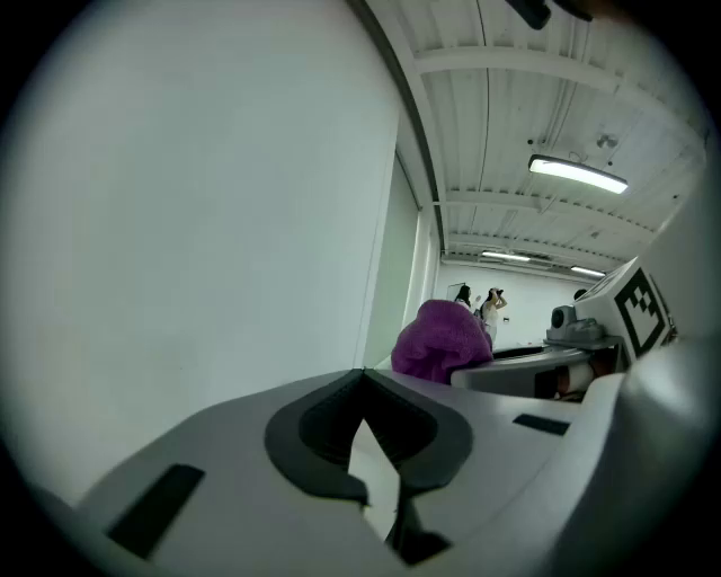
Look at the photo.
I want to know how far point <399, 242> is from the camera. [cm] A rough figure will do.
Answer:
Looks like 205cm.
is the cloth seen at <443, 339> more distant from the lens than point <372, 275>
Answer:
No.
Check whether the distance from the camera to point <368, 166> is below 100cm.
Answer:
Yes.
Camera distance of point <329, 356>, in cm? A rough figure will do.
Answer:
Looks like 63cm.
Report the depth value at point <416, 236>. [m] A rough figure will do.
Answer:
It's about 2.72m away.
